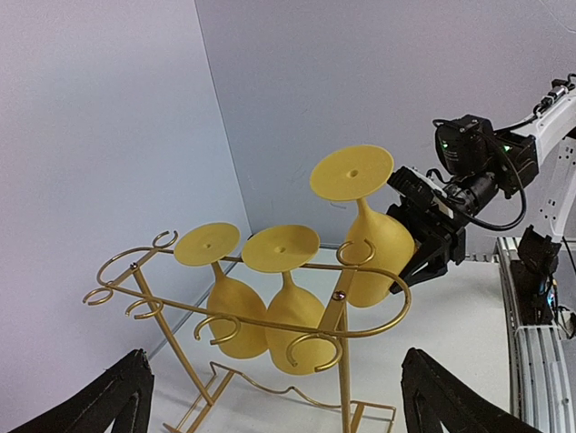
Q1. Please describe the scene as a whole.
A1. A gold-coloured metal rack with curled hooks stands on a white surface and holds yellow, goblet-shaped items upside down. A black and white robotic arm reaches in from the right towards one of these items, while two dark gripper fingers appear at the lower edge of the view. Plain, pale walls form the background.

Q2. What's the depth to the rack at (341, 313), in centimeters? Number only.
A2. 21.0

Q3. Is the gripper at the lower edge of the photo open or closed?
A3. The gripper is open.

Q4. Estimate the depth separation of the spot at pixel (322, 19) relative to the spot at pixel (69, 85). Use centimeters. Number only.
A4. 17.6

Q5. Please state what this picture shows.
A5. The picture shows yellow, goblet-shaped items hanging upside down on a gold-coloured metal rack, with a robotic arm close to one of them.

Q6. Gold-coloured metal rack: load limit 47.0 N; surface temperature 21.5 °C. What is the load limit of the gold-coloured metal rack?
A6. 47.0 N

